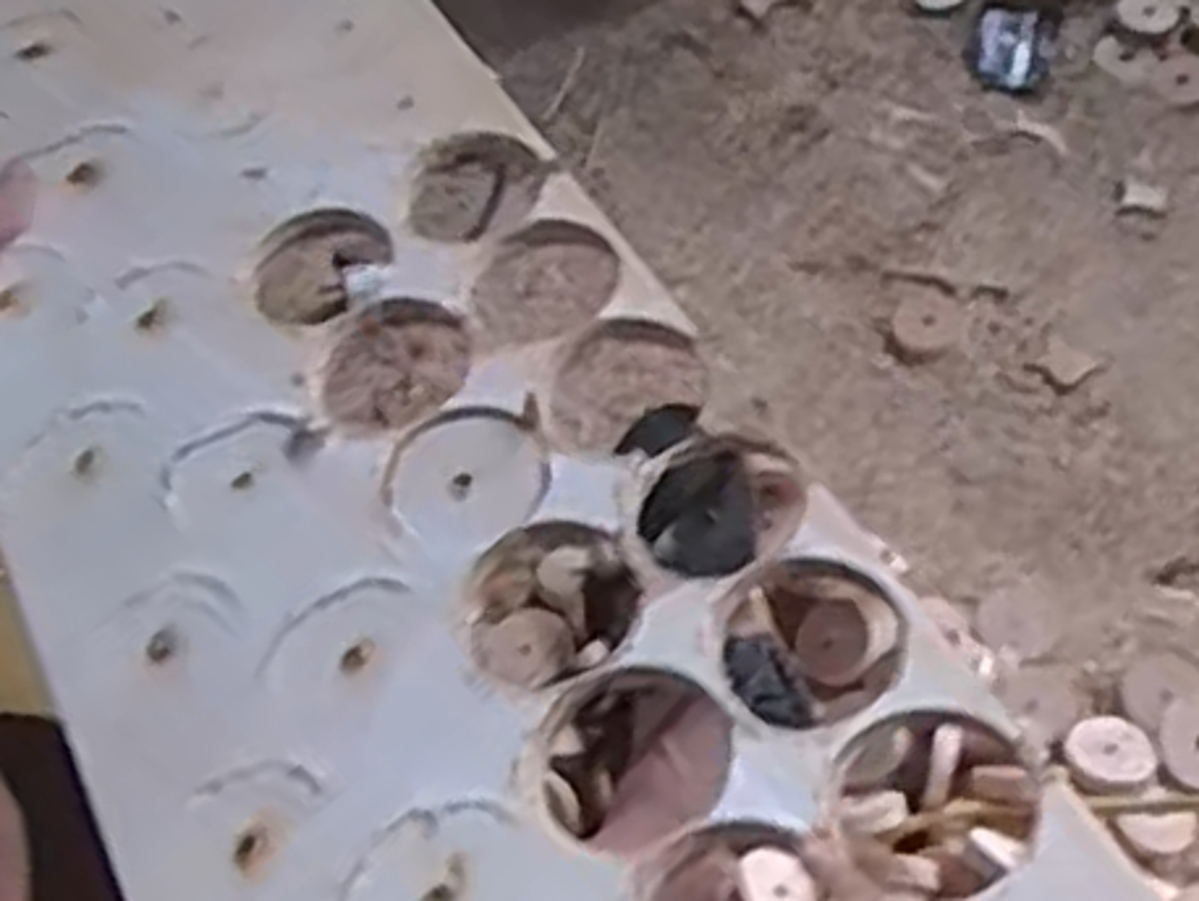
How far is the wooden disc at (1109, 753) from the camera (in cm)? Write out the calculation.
Opposite edges: (1061, 753), (1156, 754)
Actual span ≈ 5.5 cm
Span in pixels = sqrt((1156 - 1061)^2 + (754 - 753)^2) = 95 px
Focal length ≈ 1660 px
Depth = focal length * actual span / span in pixels = 1660 * 5.5 / 95 = 96.1 cm
